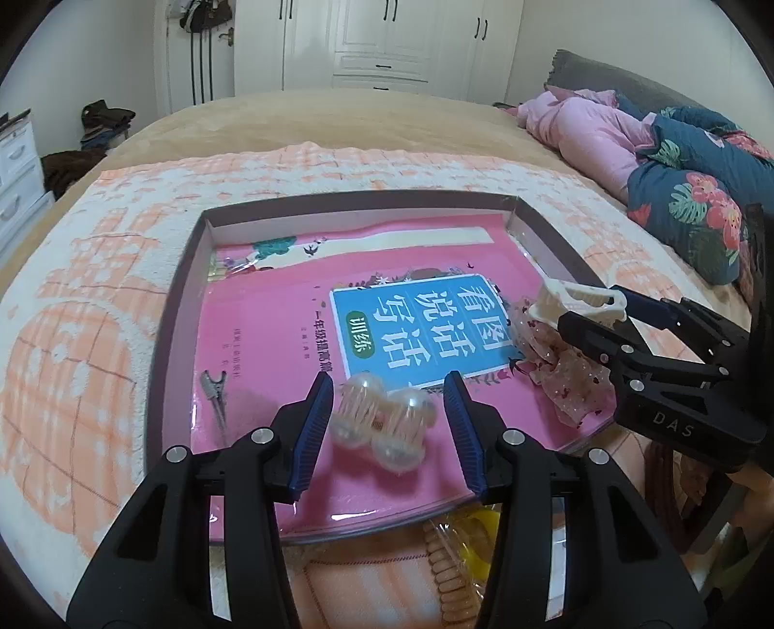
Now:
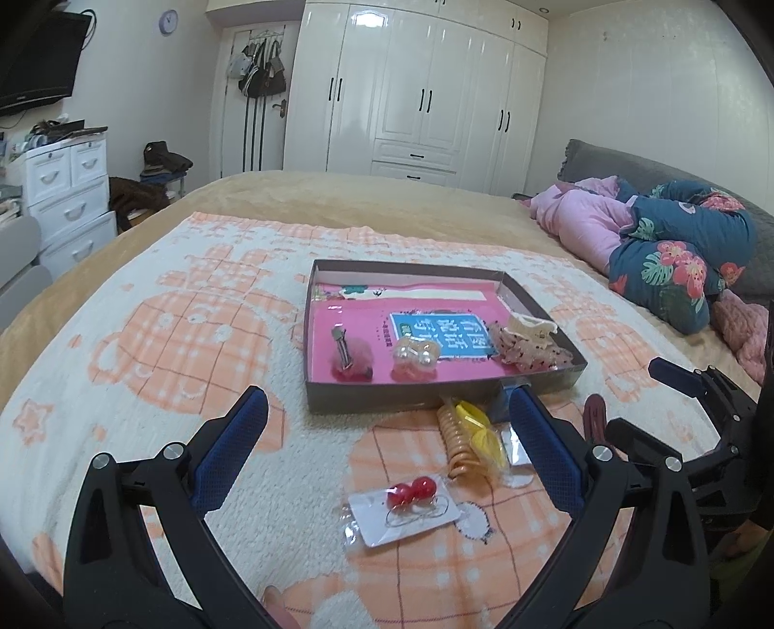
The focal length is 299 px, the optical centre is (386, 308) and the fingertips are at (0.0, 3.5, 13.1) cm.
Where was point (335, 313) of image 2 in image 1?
[234, 306]
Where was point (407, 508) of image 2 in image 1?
out of view
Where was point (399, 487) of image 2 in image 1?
out of view
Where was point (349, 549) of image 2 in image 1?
out of view
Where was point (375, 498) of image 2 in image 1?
out of view
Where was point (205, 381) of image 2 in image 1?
[68, 475]
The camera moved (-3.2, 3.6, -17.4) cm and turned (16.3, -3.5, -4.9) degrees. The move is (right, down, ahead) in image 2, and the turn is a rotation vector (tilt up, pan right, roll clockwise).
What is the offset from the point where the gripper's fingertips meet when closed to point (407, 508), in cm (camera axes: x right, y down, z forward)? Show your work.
Same point in image 1: out of view, so can't triangulate
Depth ≈ 16.0 cm
Right of the camera ≈ 1.3 cm
Down from the camera ≈ 12.8 cm
Offset = (right, down, depth) − fingertips = (1.3, 12.8, 16.0) − (0.0, 3.5, 13.1) = (1.3, 9.3, 2.9) cm
Between the fingers? no
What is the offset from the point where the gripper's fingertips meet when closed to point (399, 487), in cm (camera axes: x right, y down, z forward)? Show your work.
Same point in image 1: out of view, so can't triangulate
Depth ≈ 16.3 cm
Right of the camera ≈ 0.8 cm
Down from the camera ≈ 11.3 cm
Offset = (right, down, depth) − fingertips = (0.8, 11.3, 16.3) − (0.0, 3.5, 13.1) = (0.8, 7.8, 3.2) cm
Between the fingers? no
